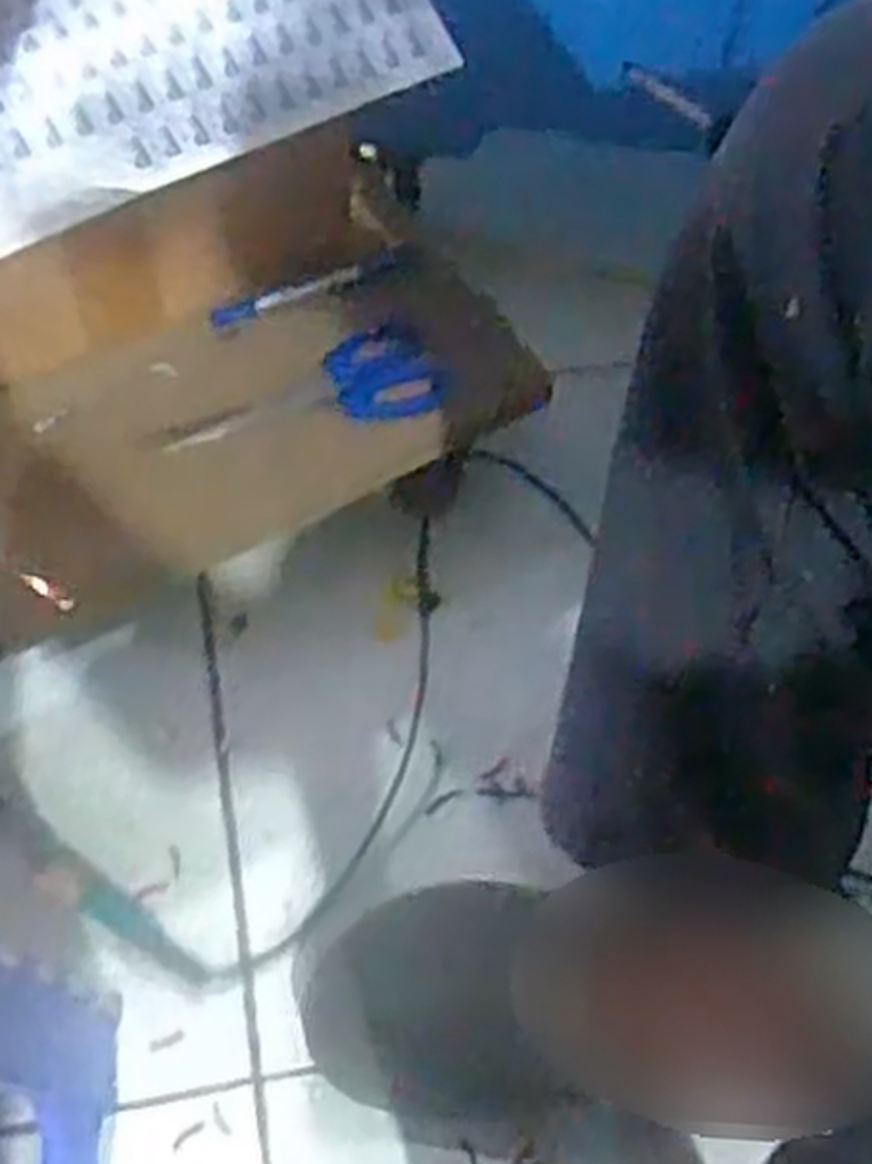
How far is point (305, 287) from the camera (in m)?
0.836
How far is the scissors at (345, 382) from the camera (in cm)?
81.1
